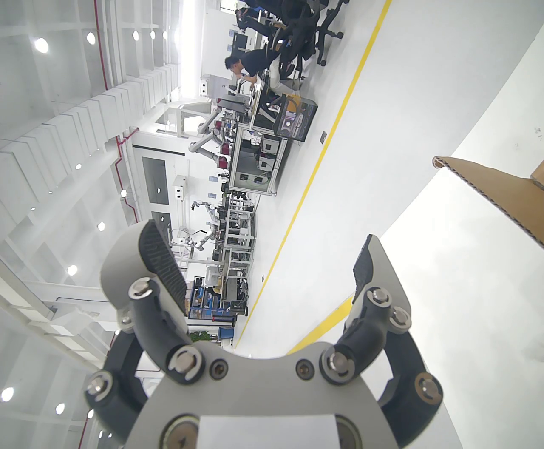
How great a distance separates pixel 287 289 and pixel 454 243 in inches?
99.21

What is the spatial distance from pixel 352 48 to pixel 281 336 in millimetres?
3352

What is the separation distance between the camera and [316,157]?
7.691ft

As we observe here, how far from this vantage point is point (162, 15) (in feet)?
21.868

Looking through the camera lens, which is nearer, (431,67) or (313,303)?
(431,67)

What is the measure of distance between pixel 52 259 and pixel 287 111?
702.4 centimetres

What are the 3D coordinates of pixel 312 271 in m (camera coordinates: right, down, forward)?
(0.490, 0.466, 2.118)

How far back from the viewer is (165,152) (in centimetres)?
837.3

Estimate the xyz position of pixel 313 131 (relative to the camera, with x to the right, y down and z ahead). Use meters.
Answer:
(0.595, -1.192, 2.506)

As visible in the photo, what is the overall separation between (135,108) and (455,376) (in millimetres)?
7946

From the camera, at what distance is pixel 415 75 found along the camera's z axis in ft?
3.716

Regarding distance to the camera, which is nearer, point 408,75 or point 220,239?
point 408,75

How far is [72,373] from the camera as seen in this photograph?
5.858m

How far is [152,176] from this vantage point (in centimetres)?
879.2

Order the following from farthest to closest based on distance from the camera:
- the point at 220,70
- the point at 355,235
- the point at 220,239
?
the point at 220,70 → the point at 220,239 → the point at 355,235

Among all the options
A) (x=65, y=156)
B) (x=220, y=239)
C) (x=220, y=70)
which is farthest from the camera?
(x=220, y=70)

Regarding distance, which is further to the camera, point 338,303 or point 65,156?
point 65,156

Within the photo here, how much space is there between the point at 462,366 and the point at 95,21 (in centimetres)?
867.0

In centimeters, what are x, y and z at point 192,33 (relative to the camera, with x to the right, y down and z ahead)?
(-278.7, -732.8, 725.5)

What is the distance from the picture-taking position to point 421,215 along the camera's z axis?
1.337 ft

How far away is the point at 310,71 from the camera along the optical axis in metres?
2.804

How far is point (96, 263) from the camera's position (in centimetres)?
674.6

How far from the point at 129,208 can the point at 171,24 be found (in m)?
7.234
